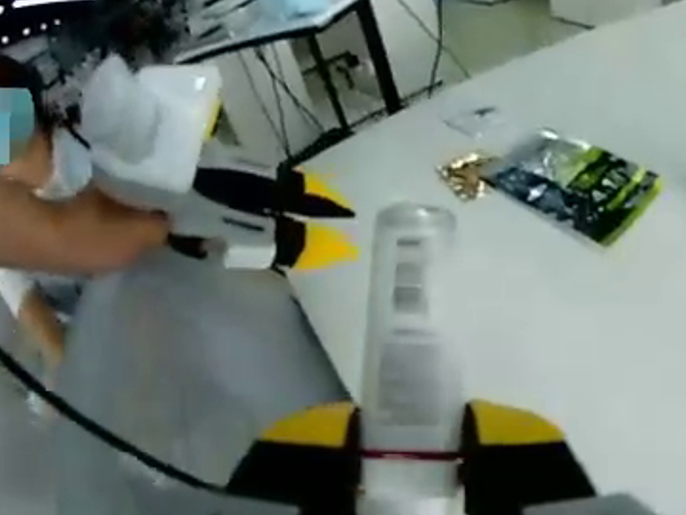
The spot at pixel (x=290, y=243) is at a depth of two hundred forty-seven millimetres.
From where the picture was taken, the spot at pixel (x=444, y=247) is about one hundred twenty-three millimetres away.
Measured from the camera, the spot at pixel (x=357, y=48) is one thousand nine hundred twenty-four millimetres away.
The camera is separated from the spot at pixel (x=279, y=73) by one thousand six hundred sixty-three millimetres.
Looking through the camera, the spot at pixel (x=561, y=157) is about three hundred forty-nine millimetres away.
